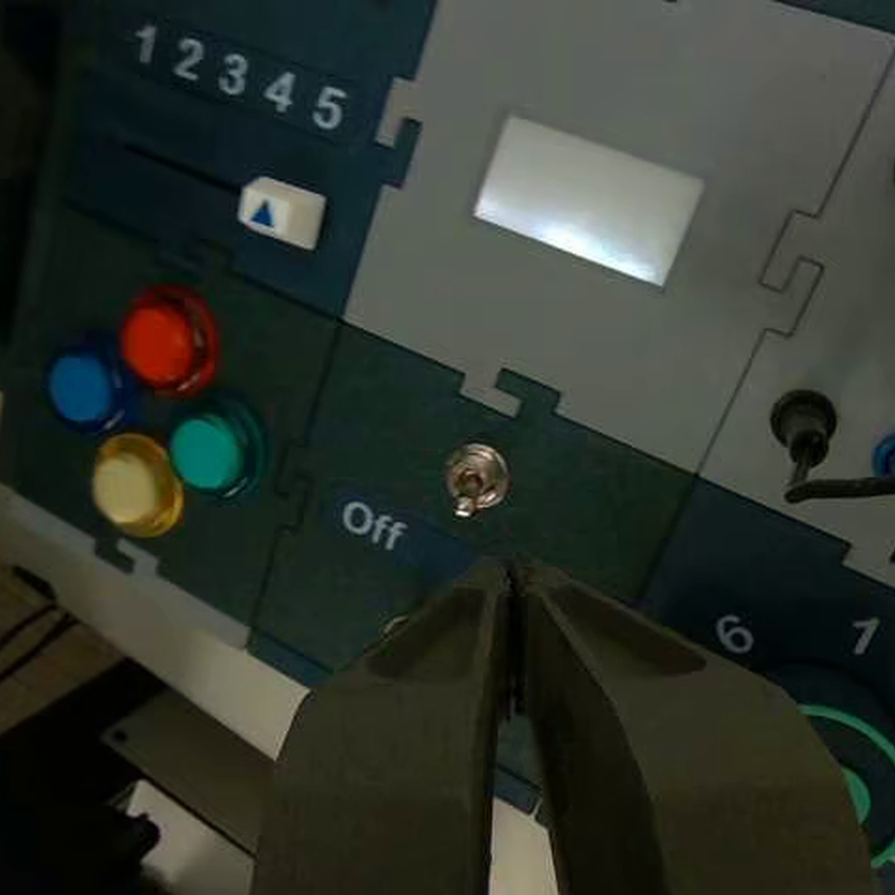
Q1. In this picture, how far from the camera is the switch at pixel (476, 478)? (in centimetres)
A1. 20.6 cm

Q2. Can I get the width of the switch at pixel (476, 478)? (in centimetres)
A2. 1.8 cm

